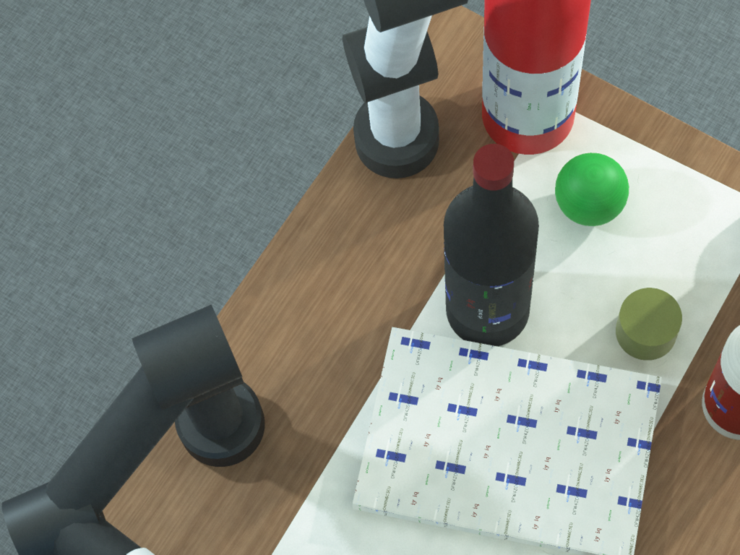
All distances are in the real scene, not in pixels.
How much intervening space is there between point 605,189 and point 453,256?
20.8cm

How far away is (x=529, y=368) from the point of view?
141.0cm

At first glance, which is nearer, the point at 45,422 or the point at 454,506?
the point at 454,506

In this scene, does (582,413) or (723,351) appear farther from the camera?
(582,413)

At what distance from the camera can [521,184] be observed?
149.5cm

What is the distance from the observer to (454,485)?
4.509ft

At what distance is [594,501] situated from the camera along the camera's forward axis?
53.65 inches

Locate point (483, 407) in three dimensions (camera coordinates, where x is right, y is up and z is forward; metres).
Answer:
(0.099, -0.114, 1.399)

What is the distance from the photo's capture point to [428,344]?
142.3cm

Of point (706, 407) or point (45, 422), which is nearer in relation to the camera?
point (706, 407)

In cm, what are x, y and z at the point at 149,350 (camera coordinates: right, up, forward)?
(-15.7, -5.2, 114.5)

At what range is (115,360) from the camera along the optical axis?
2.133 metres

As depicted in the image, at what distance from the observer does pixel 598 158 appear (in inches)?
56.39

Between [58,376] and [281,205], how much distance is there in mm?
379

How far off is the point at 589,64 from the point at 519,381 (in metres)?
0.957

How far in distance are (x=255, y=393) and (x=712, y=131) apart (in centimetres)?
101.5

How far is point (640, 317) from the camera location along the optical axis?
4.590 ft
